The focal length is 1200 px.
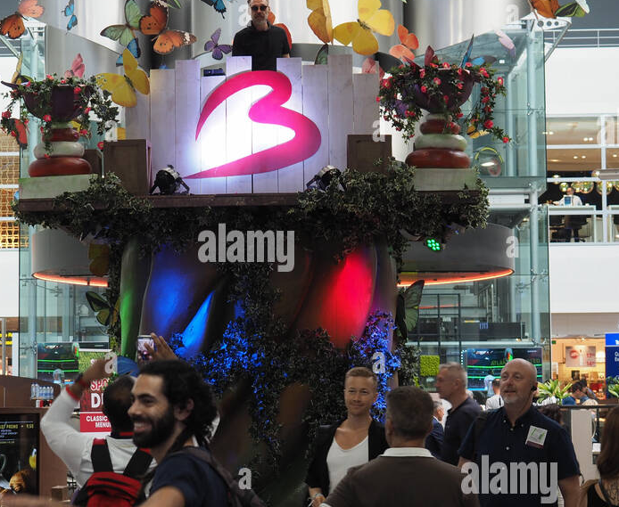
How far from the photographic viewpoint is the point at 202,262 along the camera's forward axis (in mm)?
8412

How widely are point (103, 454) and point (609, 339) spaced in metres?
13.6

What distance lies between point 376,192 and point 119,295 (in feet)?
6.70

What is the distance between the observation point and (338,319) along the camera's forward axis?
844 centimetres

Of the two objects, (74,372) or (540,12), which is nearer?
(540,12)

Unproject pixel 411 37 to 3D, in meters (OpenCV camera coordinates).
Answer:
(0.73, -1.55, 8.77)

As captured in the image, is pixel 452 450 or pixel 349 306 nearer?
pixel 452 450

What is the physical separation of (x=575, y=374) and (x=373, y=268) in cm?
1780

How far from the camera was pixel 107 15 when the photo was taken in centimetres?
1691

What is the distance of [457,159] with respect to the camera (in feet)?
27.4

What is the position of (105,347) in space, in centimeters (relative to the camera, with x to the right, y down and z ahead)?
(-291, 135, 1701)

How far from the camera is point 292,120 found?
8.48 meters

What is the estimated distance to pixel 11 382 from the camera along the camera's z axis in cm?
1443

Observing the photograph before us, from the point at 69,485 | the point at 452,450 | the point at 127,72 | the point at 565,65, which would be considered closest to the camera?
the point at 452,450

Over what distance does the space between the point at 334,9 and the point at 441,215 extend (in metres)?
8.25

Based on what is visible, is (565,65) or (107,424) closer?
(107,424)

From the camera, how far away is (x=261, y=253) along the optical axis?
8.34 metres

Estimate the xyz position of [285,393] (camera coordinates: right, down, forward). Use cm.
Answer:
(-16, 96, 825)

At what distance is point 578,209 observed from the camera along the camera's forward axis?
25337 millimetres

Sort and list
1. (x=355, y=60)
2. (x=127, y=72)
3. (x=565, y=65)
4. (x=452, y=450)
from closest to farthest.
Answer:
(x=452, y=450), (x=127, y=72), (x=355, y=60), (x=565, y=65)

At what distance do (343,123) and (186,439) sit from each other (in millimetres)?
5719

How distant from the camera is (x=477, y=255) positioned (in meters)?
15.2

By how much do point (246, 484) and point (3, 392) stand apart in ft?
21.0
